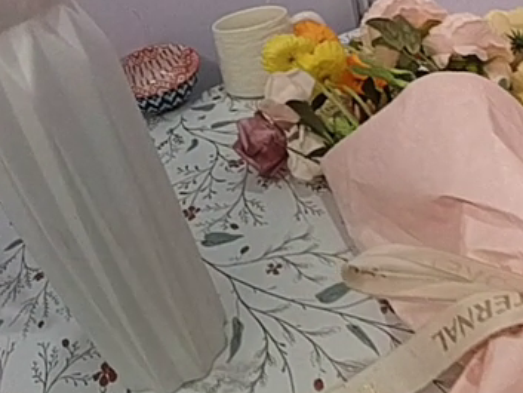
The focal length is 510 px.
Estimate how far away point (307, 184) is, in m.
0.41
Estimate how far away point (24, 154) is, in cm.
18.9
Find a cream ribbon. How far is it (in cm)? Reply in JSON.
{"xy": [491, 300], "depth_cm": 19.3}
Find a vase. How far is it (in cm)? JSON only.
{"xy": [49, 122], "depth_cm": 18.2}
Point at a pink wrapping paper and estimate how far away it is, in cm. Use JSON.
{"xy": [454, 171], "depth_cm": 23.3}
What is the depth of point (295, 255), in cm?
35.3
